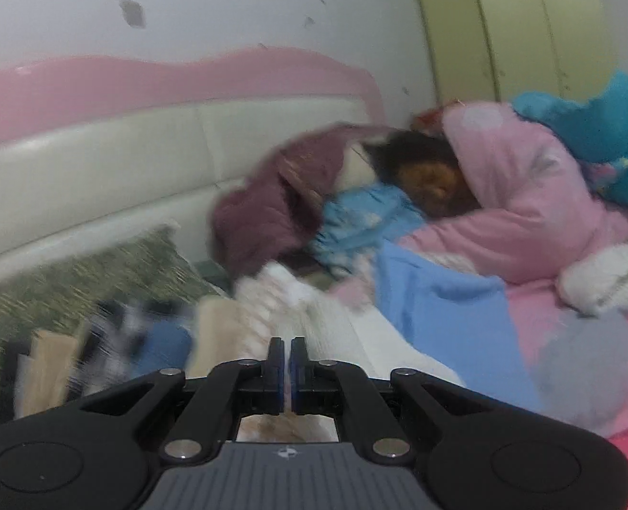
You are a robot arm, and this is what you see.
Is distance camera to the surface at 104,338 smaller than 46 cm?
yes
please estimate depth for the surface at 527,207
Report lengths in centimetres. Roughly is fine.
I'd say 46 cm.
Compute the norm of the vector from the surface at 383,226 to the surface at 399,98. Report lengths in centimetres. Roughly is fine.
Looks like 99 cm.
What's the range from the camera to the surface at 461,173, in centimetres? Roughly is fine.
The depth is 69 cm.
What's the as-the-crow-flies distance from the surface at 196,263 to the surface at 461,173, in centimetres? Roughly is fine.
Estimated: 57 cm.
depth from camera for the surface at 173,89
Report lengths in centimetres. Roughly is fine.
Roughly 67 cm.
Which is the more distant of the surface at 383,226 and the surface at 399,98?
The surface at 399,98, it's more distant.
